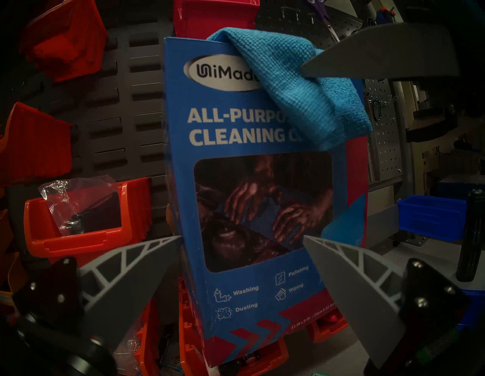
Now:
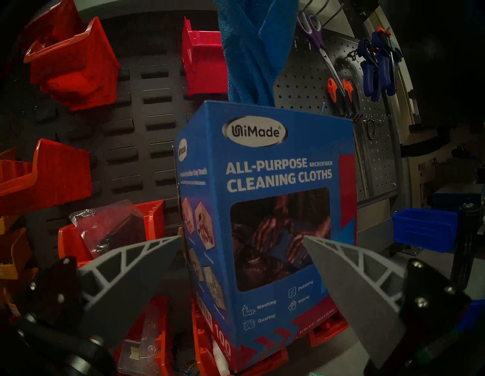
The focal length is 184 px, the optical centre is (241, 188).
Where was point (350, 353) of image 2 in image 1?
[355, 349]
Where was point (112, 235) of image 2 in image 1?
[87, 212]
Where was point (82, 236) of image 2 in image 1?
[50, 210]
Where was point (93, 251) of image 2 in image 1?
[62, 228]
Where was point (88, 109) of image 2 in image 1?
[72, 80]
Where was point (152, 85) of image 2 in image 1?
[141, 52]
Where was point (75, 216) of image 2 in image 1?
[45, 188]
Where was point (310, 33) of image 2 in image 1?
[313, 2]
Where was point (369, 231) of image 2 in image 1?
[374, 218]
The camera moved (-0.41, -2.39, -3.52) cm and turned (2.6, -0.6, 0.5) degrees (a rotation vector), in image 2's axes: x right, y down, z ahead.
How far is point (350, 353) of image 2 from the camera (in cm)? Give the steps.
Match in image 1: (355, 349)
Lens distortion: too large to triangulate
Depth ≈ 26.0 cm
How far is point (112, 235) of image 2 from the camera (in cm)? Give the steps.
Match in image 1: (87, 212)
Lens distortion: too large to triangulate
Depth ≈ 20.6 cm
